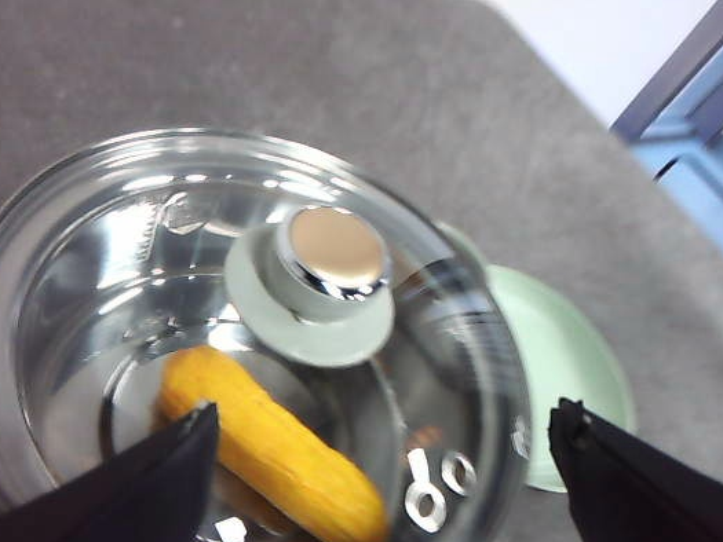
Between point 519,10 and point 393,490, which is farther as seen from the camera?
point 519,10

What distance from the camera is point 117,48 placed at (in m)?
0.56

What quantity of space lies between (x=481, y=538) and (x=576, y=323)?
344 mm

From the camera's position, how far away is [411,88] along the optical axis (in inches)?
28.92

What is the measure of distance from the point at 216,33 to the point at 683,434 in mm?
585

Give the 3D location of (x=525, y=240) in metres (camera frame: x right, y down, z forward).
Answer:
(0.169, -0.032, 0.639)

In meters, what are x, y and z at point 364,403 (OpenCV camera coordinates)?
(0.002, 0.074, 0.347)

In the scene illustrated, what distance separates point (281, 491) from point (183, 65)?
0.44 meters

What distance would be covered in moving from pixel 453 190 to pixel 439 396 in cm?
35.1

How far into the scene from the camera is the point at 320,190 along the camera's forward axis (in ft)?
1.17

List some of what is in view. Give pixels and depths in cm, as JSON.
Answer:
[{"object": "yellow-orange corn", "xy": [273, 446], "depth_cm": 28.8}]

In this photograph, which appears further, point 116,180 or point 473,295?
point 473,295

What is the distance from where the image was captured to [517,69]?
0.90 m

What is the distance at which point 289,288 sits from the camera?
9.09 inches

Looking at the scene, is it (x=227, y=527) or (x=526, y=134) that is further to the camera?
(x=526, y=134)

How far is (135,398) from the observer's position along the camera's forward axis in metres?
0.32

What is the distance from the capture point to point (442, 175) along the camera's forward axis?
0.65 meters

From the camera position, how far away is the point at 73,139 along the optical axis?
1.557 ft
